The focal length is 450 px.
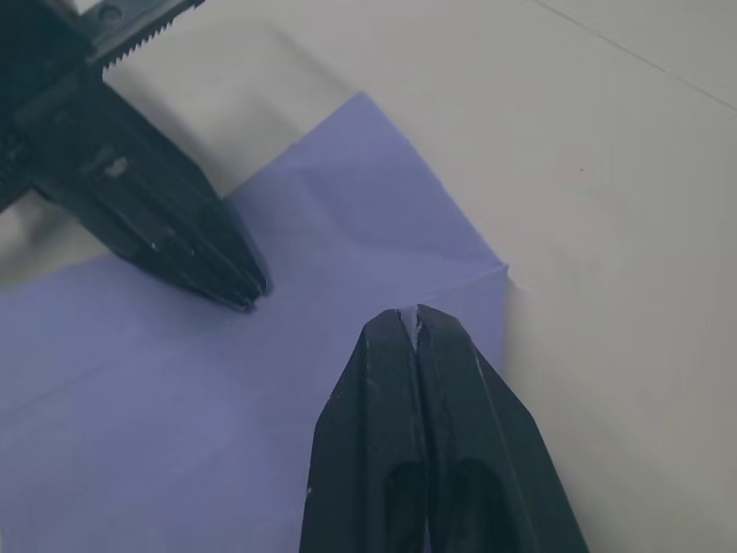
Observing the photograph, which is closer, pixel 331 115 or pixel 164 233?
pixel 164 233

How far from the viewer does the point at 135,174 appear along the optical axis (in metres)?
0.114

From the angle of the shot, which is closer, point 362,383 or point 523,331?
point 362,383

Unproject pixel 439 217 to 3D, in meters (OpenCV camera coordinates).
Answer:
(0.021, -0.017, 0.134)

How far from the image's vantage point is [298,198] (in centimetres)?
13.7

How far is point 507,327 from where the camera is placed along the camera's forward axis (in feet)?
0.384

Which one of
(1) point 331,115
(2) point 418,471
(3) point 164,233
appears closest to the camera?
(2) point 418,471

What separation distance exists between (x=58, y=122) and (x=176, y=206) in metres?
0.033

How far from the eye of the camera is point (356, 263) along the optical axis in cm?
12.6

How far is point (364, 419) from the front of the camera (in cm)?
6.3

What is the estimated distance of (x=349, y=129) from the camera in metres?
0.157

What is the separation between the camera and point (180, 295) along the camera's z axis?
5.06 inches

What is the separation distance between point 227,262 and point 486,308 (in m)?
0.068

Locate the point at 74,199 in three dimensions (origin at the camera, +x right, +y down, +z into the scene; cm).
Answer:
(-7.4, -1.8, 11.2)

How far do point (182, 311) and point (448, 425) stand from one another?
0.297 feet

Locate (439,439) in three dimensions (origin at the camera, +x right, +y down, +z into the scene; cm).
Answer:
(1.0, 2.3, 6.2)

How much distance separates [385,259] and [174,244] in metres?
0.055

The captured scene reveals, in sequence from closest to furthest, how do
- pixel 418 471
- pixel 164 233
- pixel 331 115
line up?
pixel 418 471 → pixel 164 233 → pixel 331 115

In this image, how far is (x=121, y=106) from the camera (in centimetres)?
11.6

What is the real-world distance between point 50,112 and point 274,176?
2.40 inches

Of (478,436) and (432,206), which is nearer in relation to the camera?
(478,436)

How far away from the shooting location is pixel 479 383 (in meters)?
0.069
